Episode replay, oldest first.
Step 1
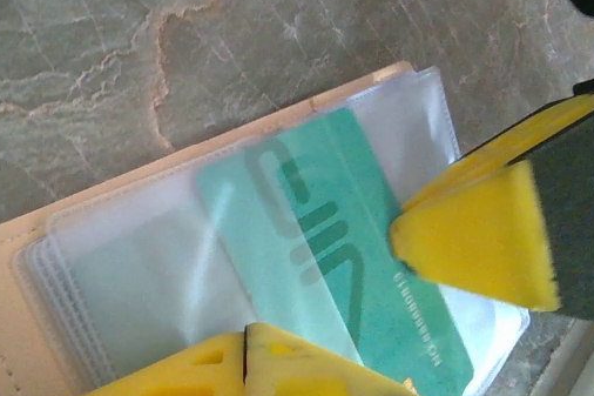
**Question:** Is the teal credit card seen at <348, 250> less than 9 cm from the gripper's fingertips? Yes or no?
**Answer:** Yes.

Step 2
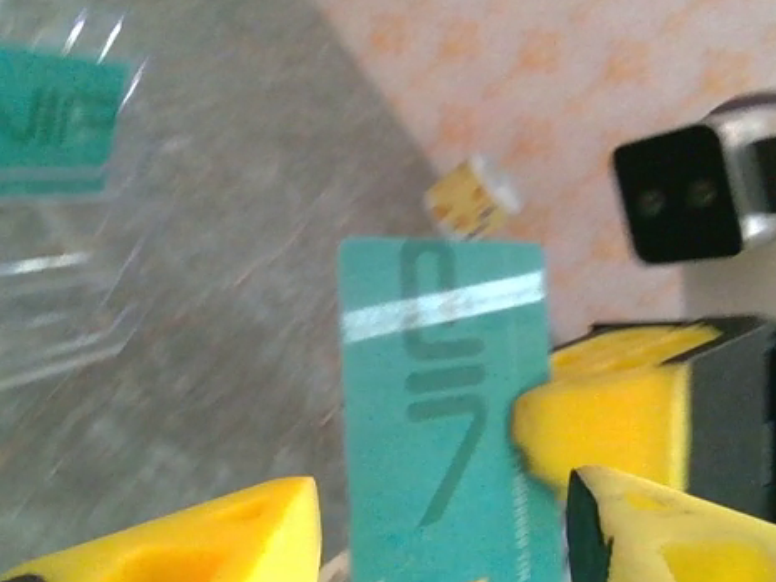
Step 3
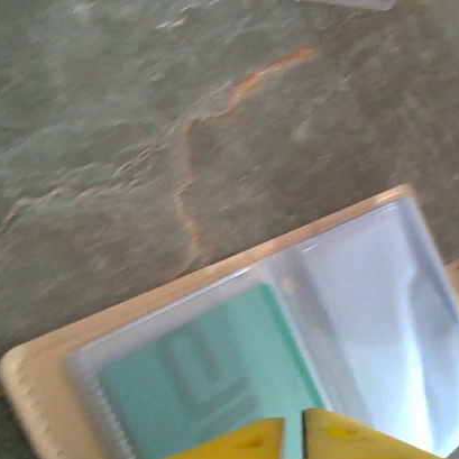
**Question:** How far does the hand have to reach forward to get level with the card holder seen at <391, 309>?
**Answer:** For the fingertips to be even with the card holder seen at <391, 309>, the arm must advance 7.9 cm.

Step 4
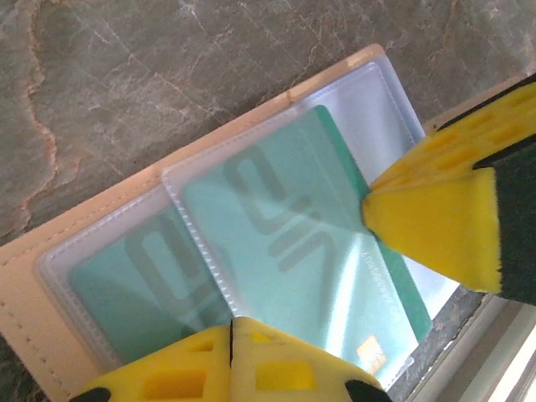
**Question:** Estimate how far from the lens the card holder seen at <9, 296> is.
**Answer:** The estimated depth of the card holder seen at <9, 296> from the camera is 8.0 cm.

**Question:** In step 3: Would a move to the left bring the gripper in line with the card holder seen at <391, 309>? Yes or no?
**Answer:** No.

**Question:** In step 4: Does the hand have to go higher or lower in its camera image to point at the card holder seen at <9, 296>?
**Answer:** In the wrist camera frame, the gripper points at the card holder seen at <9, 296> by going up.

